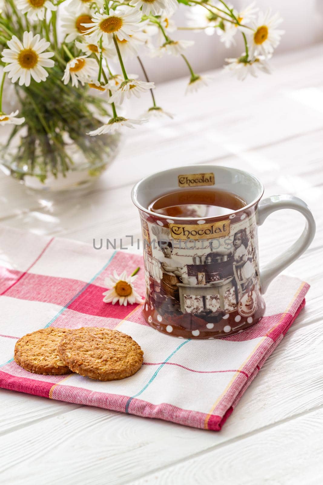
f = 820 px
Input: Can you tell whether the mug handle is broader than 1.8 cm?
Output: yes
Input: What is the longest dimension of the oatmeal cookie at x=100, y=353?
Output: 6.0 cm
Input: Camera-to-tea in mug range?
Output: 62.4 cm
